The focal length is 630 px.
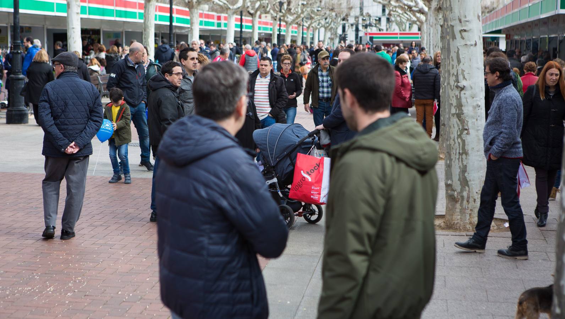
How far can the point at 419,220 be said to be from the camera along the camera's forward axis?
90.0 inches

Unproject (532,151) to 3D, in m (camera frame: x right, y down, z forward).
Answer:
(2.67, -0.09, 6.75)

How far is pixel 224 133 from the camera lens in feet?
7.86

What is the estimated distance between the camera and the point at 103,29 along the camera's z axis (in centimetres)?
3681

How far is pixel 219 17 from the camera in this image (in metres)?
50.4

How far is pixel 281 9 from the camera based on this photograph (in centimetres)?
5859

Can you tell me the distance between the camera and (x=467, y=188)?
6.67 metres

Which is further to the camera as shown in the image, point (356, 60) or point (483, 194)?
point (483, 194)

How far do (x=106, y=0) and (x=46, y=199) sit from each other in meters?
28.7

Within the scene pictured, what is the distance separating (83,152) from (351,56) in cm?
461

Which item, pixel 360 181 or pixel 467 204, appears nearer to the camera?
pixel 360 181

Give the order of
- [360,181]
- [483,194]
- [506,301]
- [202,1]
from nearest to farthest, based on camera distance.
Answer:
1. [360,181]
2. [506,301]
3. [483,194]
4. [202,1]

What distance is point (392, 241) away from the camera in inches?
88.4

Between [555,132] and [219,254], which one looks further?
[555,132]

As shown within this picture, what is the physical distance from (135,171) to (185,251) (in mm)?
8132

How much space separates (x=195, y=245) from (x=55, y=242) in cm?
446

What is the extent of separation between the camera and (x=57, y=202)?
649 centimetres

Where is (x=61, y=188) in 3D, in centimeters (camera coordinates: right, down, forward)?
(-316, 41, 906)

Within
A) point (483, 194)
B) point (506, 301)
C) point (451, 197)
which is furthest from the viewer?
point (451, 197)

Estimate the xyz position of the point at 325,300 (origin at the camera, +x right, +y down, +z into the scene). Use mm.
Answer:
(151, 493, 2217)

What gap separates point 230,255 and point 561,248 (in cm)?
121

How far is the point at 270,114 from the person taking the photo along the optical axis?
31.9 ft

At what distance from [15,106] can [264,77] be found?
8569 millimetres
